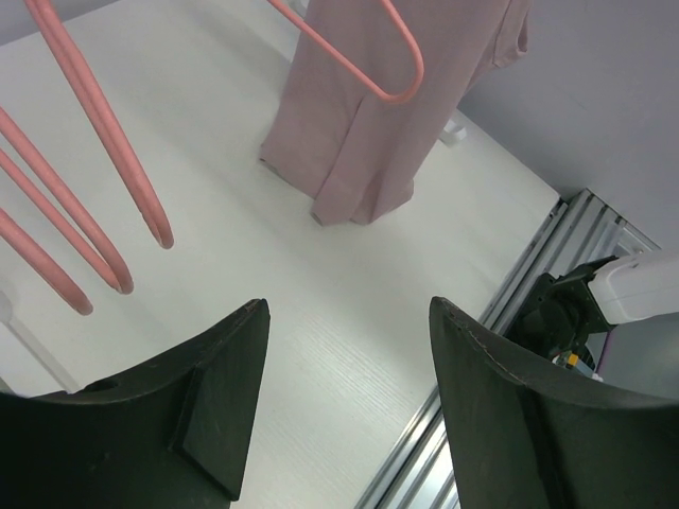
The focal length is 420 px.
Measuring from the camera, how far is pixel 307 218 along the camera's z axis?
54.8 cm

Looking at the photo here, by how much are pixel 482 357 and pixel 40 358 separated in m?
0.461

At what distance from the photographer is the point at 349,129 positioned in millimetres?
568

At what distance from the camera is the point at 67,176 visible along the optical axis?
0.485 meters

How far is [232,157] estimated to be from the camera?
0.555 metres

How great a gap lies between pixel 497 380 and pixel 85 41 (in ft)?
2.303

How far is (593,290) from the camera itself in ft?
1.401

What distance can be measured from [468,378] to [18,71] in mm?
670

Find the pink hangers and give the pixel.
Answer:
[122,158]

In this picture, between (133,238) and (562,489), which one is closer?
(562,489)

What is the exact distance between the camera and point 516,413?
7.2 centimetres

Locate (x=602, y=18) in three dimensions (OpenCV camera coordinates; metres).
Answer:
(0.343, -0.316, 0.547)

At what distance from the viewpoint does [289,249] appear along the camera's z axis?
0.523 meters

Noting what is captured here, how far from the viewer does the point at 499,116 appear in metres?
0.726

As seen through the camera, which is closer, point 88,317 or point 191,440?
point 191,440

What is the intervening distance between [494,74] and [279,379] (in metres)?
0.588

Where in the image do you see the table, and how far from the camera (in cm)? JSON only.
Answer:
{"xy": [212, 276], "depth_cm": 48.4}

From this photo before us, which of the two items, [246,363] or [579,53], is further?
[579,53]

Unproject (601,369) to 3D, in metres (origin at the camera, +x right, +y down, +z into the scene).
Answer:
(0.359, 0.160, 0.574)
